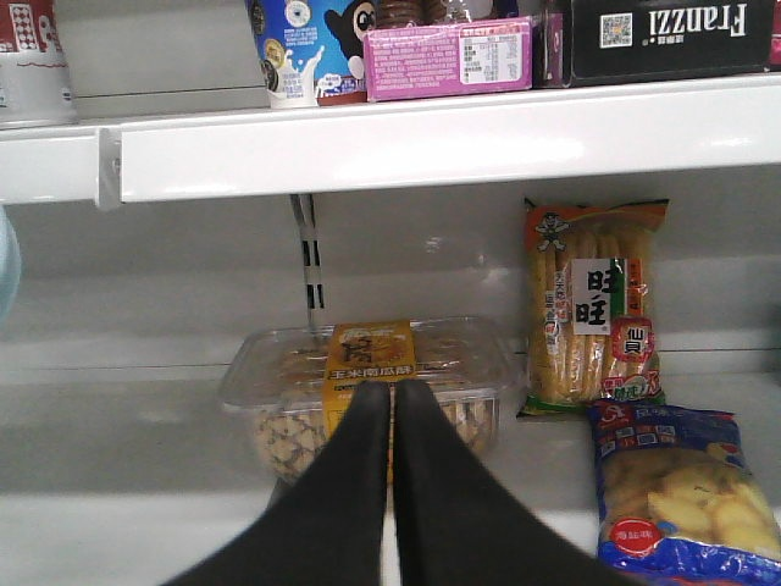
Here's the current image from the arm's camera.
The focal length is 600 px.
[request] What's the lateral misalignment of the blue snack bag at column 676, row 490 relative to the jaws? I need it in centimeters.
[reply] It's 19.6 cm right.
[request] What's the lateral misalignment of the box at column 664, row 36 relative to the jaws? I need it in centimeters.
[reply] It's 11.5 cm right.
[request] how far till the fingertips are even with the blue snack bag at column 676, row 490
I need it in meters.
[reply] 0.225 m from the fingertips.
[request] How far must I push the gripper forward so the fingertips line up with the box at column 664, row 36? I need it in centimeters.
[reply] 16.6 cm or so.
